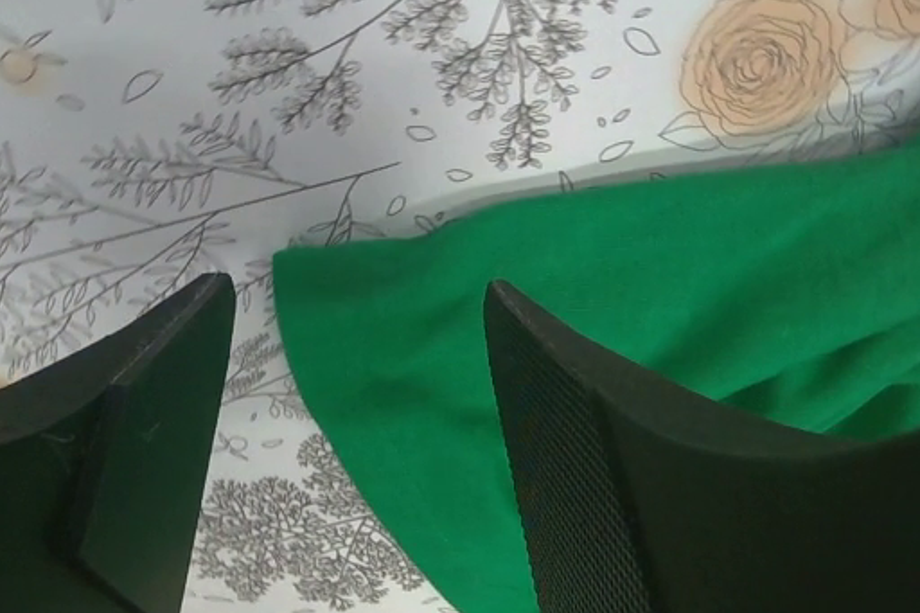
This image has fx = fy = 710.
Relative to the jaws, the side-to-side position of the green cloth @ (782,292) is 0.11 meters to the right.
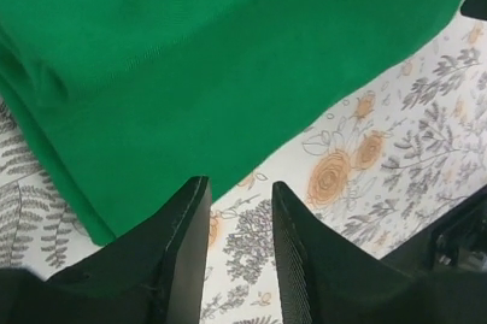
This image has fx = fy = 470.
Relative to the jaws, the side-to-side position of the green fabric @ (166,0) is 0.02 meters to the left.
